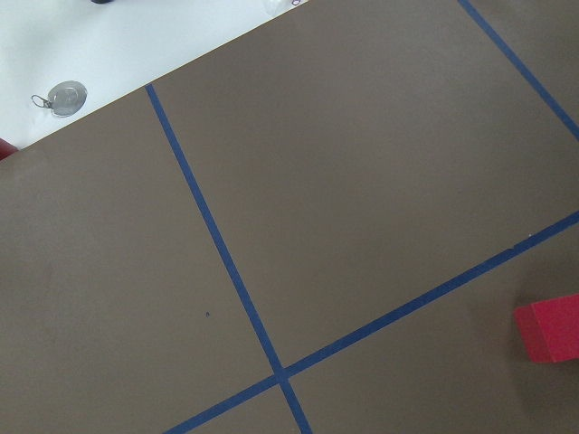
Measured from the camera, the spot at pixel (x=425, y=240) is 0.444 m away.
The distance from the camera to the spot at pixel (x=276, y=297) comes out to 0.448 m.
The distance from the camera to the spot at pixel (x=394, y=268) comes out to 0.441 m.
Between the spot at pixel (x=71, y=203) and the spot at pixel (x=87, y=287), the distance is 0.108 m.
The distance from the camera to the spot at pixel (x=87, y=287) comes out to 0.479 m.
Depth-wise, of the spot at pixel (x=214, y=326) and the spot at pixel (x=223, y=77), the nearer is the spot at pixel (x=214, y=326).
